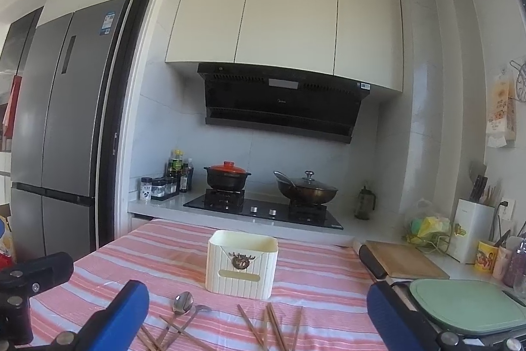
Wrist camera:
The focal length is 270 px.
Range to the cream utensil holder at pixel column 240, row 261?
The cream utensil holder at pixel column 240, row 261 has a depth from the camera of 58.9 centimeters.
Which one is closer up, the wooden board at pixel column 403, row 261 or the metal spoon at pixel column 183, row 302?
In the depth comparison of the wooden board at pixel column 403, row 261 and the metal spoon at pixel column 183, row 302, the closer one is the metal spoon.
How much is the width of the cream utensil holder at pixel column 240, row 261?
The span of the cream utensil holder at pixel column 240, row 261 from edge to edge is 15.8 centimeters.
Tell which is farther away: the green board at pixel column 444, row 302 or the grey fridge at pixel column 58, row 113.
Checking the green board at pixel column 444, row 302 against the grey fridge at pixel column 58, row 113, the farther from the camera turns out to be the grey fridge.
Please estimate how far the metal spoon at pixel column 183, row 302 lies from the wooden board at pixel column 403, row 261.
The vector from the metal spoon at pixel column 183, row 302 to the wooden board at pixel column 403, row 261 has a length of 67.1 centimeters.
